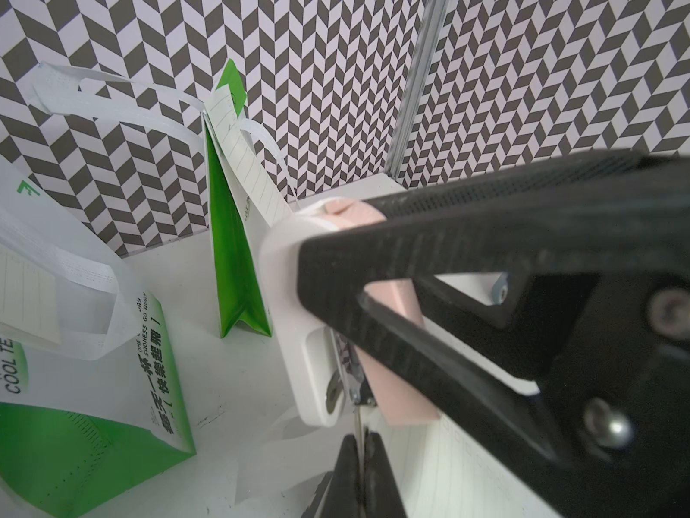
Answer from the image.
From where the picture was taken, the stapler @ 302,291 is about 0.068m away.
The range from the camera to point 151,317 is 0.329m.
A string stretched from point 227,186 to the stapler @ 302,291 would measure 0.234m.
